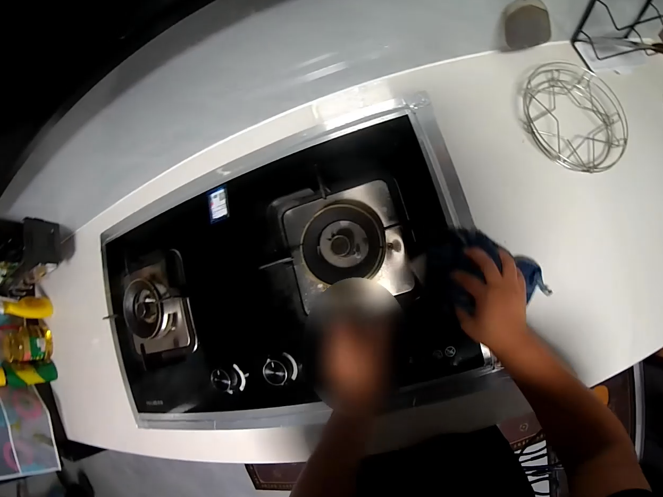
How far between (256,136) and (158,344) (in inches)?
17.44

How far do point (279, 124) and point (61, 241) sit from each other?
0.694m

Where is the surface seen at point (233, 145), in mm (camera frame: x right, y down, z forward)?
(-193, -200, 599)

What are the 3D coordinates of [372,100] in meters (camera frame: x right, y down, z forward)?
(0.069, -0.262, 0.535)

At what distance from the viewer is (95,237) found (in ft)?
2.254

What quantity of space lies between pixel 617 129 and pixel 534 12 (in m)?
0.250

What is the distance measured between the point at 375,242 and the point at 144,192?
1.758 feet

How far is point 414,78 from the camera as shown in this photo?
1.905 ft

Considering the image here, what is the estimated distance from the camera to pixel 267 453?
0.537 m

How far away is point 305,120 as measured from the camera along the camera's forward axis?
22.26 inches

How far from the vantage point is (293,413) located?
0.500m

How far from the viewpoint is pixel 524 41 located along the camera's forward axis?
38.4 centimetres

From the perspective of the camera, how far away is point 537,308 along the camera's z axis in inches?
18.68

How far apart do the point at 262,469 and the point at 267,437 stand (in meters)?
1.047

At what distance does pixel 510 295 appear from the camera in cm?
35.9

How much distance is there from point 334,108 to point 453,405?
1.758 feet

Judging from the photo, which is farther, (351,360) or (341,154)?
(341,154)

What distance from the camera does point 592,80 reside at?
371 mm

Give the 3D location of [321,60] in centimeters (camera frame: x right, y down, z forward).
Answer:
(-2.1, -28.5, 43.9)
